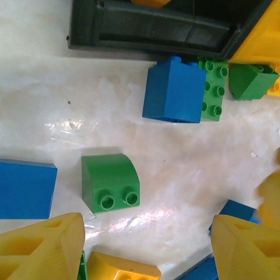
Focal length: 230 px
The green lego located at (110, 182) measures 3.9cm across.
